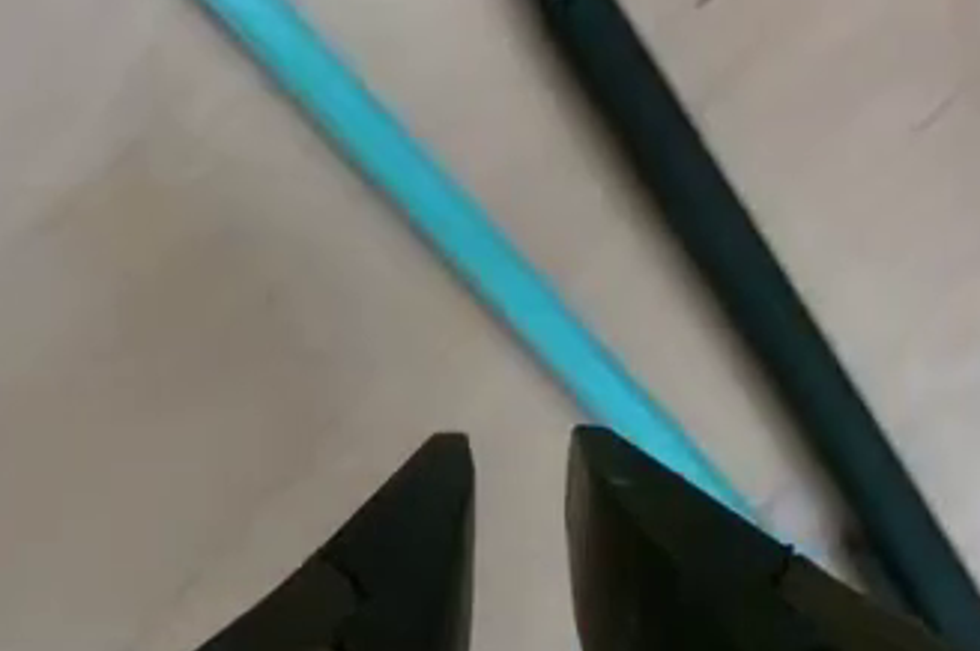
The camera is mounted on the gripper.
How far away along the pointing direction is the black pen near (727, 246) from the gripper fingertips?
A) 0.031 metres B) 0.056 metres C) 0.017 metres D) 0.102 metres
A) 0.031 metres
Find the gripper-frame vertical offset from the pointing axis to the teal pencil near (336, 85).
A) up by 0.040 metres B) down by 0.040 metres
A) up by 0.040 metres
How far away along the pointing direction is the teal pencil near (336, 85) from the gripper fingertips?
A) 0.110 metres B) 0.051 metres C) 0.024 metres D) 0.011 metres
C) 0.024 metres
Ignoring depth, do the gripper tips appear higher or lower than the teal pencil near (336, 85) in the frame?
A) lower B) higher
A) lower
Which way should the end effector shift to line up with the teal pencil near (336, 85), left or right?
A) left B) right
A) left
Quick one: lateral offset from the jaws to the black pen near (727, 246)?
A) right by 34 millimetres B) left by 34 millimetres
A) right by 34 millimetres
